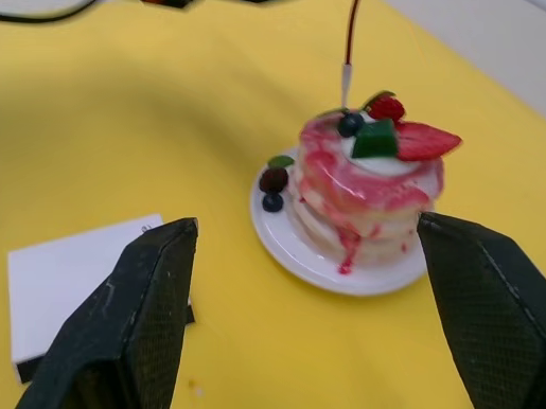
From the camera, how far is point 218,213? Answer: 272mm.
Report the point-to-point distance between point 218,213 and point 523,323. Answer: My estimate is 222mm.
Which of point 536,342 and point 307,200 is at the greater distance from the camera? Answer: Looks like point 307,200.
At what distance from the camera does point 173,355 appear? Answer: I'd say 82mm.
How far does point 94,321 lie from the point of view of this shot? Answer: It's about 63mm away.
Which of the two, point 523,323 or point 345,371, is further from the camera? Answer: The more distant is point 345,371.
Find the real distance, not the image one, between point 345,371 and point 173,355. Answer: Around 158mm.
